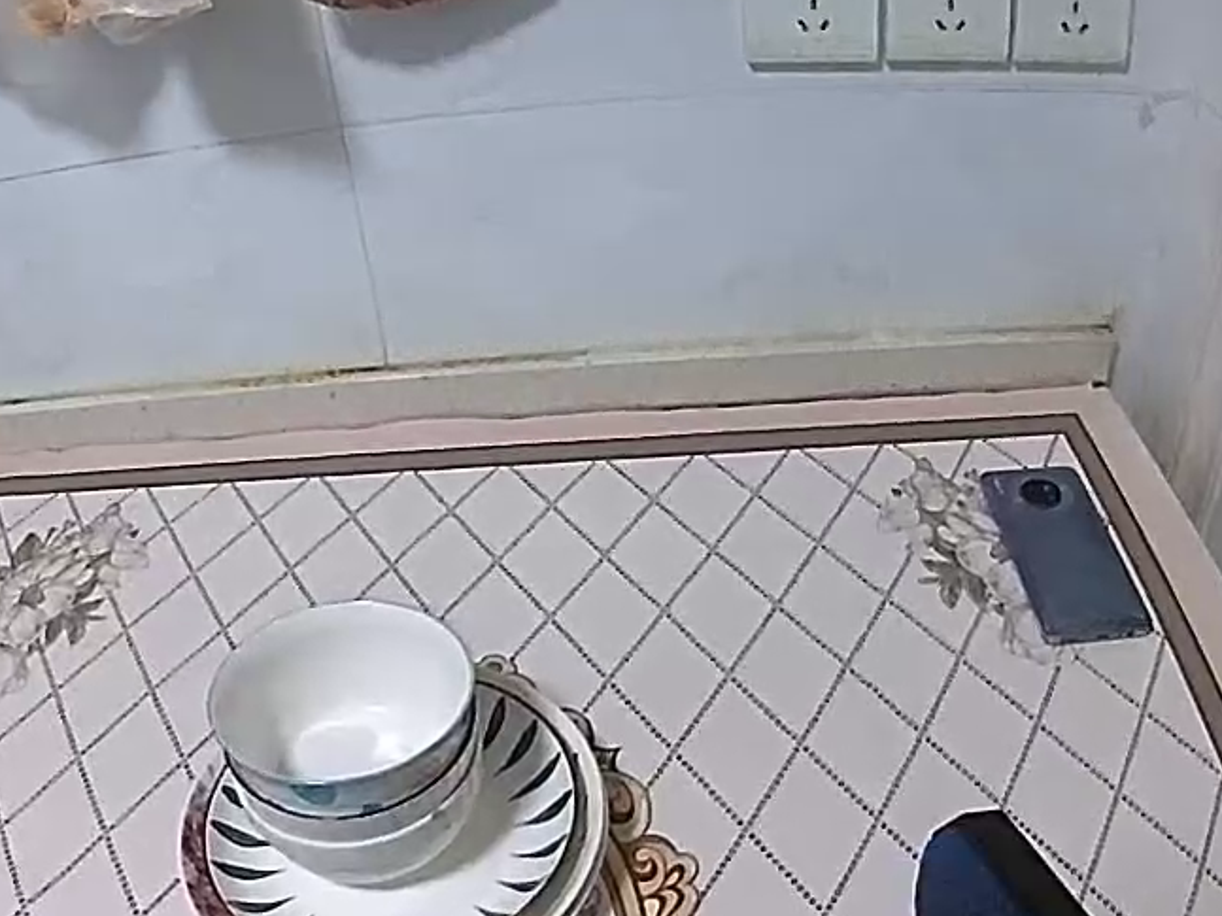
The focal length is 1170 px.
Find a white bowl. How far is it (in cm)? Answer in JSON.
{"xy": [344, 714], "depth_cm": 53.7}
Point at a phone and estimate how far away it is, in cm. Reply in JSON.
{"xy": [1079, 586], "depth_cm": 62.0}
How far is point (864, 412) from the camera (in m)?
0.79
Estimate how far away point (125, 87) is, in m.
0.71
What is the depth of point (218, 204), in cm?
76.2
